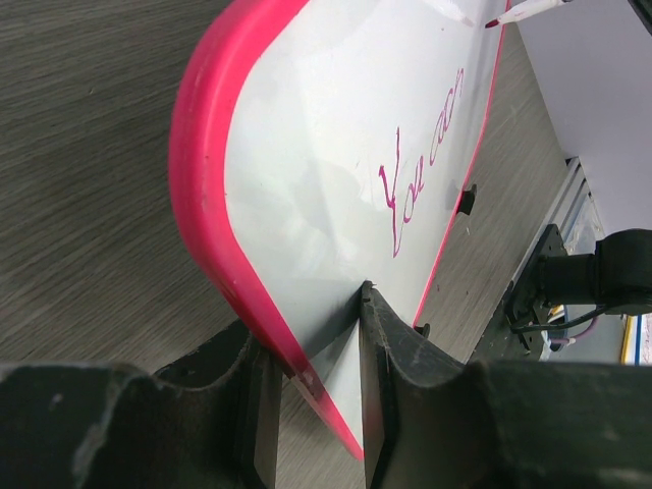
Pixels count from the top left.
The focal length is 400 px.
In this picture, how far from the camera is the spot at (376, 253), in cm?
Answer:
15.4 cm
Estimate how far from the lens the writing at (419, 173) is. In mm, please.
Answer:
186 mm
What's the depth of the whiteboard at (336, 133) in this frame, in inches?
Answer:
3.8 in
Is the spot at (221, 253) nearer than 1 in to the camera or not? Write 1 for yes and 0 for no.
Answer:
0
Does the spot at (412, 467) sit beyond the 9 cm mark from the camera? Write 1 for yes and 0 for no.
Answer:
0
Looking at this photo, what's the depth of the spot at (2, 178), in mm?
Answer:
176 mm
